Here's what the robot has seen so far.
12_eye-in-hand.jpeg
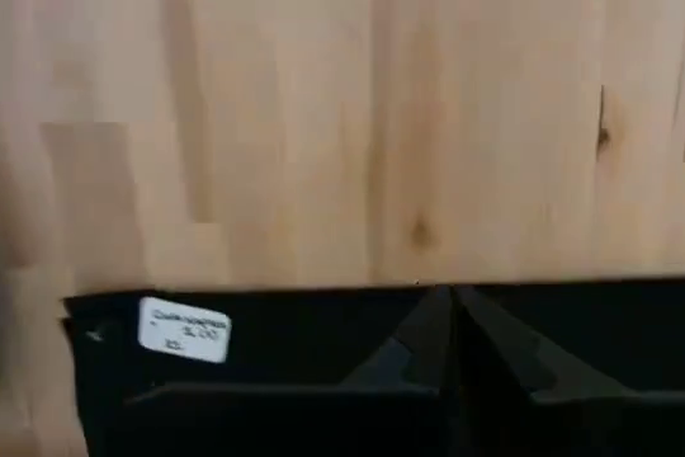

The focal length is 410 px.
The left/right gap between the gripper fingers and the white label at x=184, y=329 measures 5.7 inches to the left.
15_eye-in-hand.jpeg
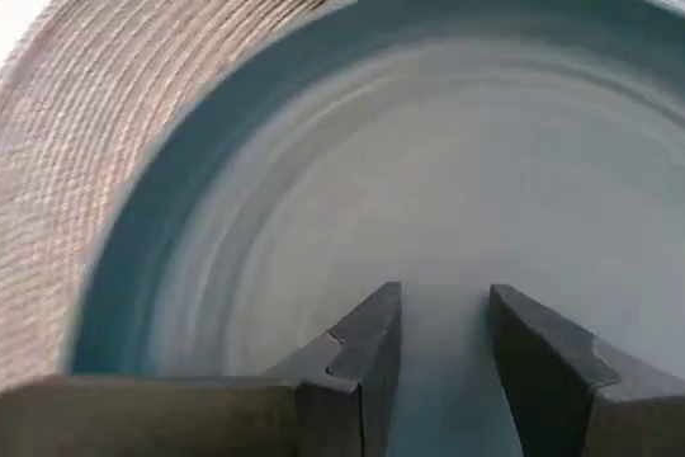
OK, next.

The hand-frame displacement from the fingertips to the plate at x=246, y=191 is 2.2 inches to the left, 1.0 inches up and 0.8 inches forward.
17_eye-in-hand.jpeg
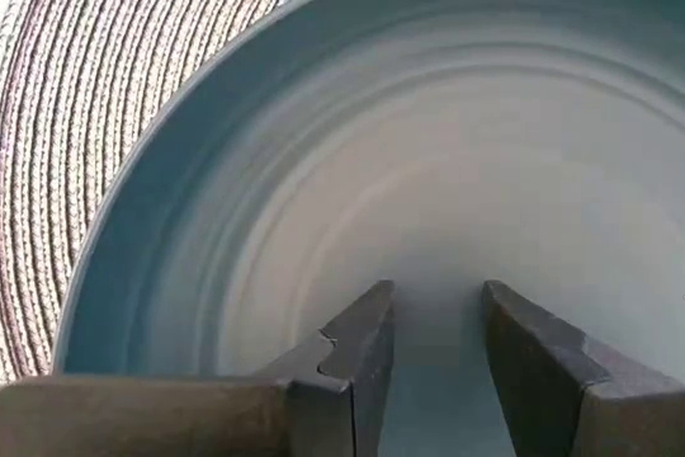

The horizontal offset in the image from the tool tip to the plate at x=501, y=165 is 0.7 inches to the right.
